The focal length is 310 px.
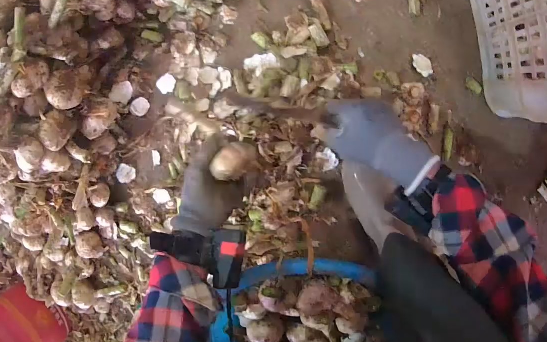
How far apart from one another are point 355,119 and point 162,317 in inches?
11.44

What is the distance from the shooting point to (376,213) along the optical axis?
1.332 feet

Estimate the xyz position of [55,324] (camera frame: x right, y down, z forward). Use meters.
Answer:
(-0.571, 0.407, 0.588)

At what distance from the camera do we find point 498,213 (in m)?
0.243

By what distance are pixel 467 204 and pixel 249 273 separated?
0.300m

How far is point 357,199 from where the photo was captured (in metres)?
0.435

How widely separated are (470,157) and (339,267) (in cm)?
29.3

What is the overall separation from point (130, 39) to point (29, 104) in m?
0.213

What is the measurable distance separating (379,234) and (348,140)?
156 mm

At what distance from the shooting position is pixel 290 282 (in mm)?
411

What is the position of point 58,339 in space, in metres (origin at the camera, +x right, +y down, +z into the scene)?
(-0.593, 0.468, 0.604)

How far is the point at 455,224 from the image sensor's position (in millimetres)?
259

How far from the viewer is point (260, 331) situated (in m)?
0.440

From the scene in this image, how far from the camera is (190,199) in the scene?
1.151ft

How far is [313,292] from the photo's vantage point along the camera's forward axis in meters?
0.389

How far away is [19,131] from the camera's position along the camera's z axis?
0.341m

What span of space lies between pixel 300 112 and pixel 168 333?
273 mm

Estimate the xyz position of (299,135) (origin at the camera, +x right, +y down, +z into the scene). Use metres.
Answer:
(0.038, -0.052, 0.448)
